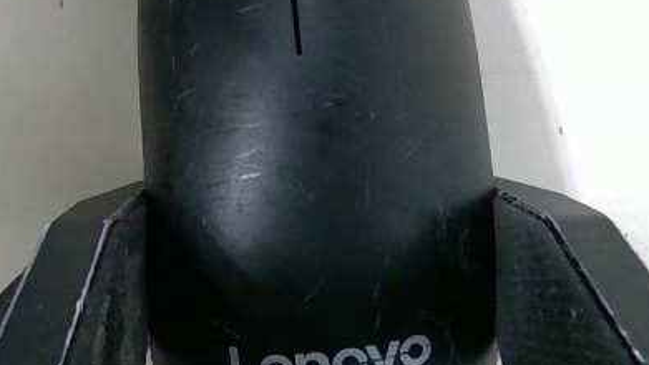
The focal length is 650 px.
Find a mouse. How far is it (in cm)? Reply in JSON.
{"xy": [321, 254], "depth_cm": 8.2}
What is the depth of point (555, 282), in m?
0.071
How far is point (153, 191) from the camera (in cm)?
9.5
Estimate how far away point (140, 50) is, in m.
0.107
